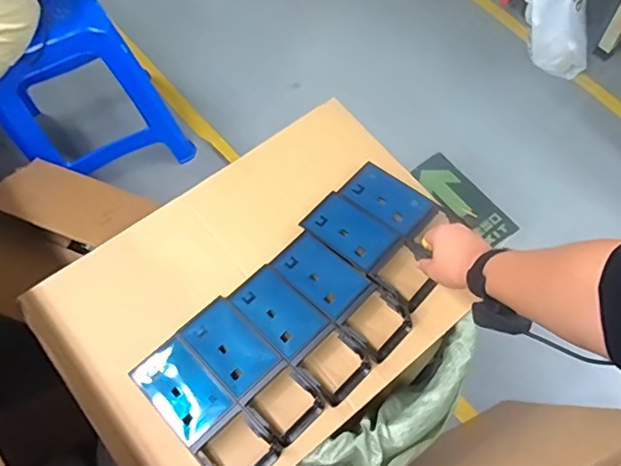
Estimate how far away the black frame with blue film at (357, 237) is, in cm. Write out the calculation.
Endpoints: (313, 209), (425, 296)
Physical span: about 20.5 cm
Span in the image = sqrt((425 - 313)^2 + (296 - 209)^2) = 142 px
Focal length: about 530 px
Distance = focal length * physical span / span in the image = 530 * 20.5 / 142 = 76.5 cm
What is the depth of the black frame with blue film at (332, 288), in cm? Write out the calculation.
Endpoints: (289, 246), (399, 339)
Physical span: about 20.0 cm
Span in the image = sqrt((399 - 289)^2 + (339 - 246)^2) = 144 px
Distance = focal length * physical span / span in the image = 530 * 20.0 / 144 = 73.6 cm
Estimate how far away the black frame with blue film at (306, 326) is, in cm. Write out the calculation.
Endpoints: (243, 285), (351, 384)
Physical span: about 19.8 cm
Span in the image = sqrt((351 - 243)^2 + (384 - 285)^2) = 147 px
Distance = focal length * physical span / span in the image = 530 * 19.8 / 147 = 71.4 cm
